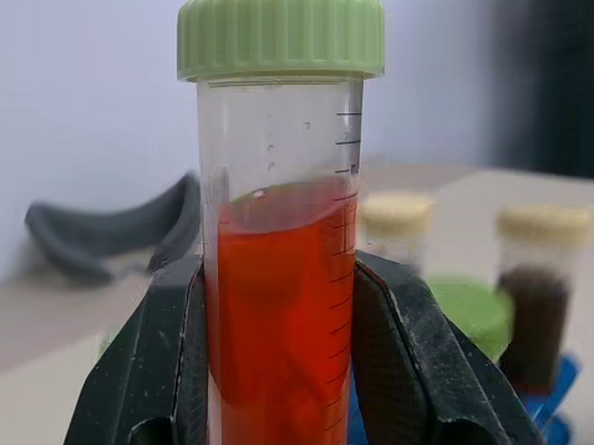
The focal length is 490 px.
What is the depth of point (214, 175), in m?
0.080
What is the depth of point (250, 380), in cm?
8.3
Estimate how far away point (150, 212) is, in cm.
56.8
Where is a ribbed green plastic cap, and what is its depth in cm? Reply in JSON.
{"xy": [272, 28], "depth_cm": 6.6}
